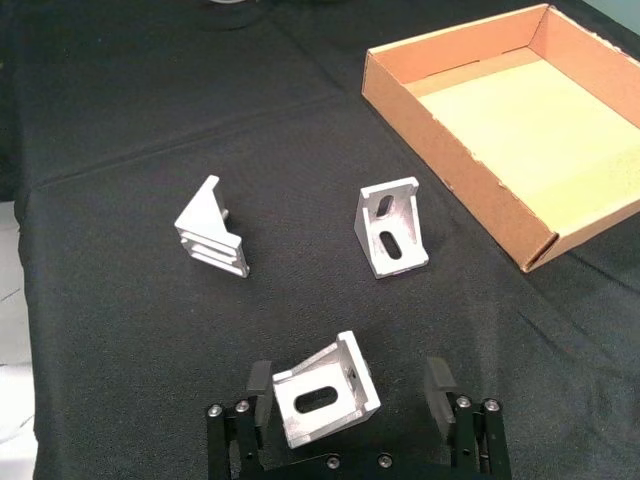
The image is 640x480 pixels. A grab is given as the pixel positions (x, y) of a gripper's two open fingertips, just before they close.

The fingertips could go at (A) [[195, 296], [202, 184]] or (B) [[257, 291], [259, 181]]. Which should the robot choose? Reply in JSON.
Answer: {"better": "A", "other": "slips"}

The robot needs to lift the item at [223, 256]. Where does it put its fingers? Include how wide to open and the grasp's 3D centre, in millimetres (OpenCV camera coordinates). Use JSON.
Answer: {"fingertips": [[167, 255], [245, 235]], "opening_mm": 48, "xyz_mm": [-68, 3, 240]}

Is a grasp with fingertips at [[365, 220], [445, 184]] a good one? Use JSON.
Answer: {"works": false, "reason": "finger_hits_object"}

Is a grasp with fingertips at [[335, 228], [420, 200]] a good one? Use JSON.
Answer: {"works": true}

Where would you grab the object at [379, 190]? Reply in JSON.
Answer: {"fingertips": [[349, 249], [431, 224]]}

